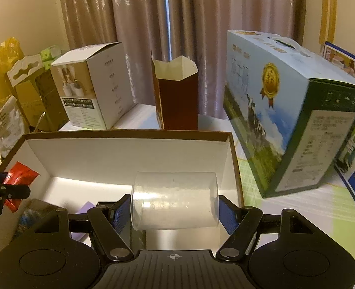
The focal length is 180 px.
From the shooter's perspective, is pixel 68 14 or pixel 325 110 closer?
pixel 325 110

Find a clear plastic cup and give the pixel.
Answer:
[175, 201]

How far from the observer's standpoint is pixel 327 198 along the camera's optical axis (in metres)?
0.250

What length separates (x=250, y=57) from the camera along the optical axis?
260 millimetres

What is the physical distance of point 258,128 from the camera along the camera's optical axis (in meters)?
0.273

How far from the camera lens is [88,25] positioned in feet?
4.097

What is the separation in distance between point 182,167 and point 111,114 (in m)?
0.253

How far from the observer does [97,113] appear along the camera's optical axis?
389mm

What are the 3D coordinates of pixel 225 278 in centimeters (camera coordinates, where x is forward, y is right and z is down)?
(4.3, 1.4, 3.9)

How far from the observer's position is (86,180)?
1.018ft

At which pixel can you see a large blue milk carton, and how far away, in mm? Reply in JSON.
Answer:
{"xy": [287, 120], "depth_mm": 188}

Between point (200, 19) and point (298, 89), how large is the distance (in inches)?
41.87

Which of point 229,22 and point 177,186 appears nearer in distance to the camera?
point 177,186

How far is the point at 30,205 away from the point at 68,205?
0.253 feet

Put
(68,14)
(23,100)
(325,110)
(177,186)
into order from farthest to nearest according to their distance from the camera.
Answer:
(68,14)
(23,100)
(325,110)
(177,186)

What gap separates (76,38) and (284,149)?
6.118 ft

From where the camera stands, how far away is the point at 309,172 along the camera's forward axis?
0.761 feet

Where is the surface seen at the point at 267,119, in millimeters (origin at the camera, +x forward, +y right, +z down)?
(239, 125, -36)

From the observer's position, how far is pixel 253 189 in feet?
0.945
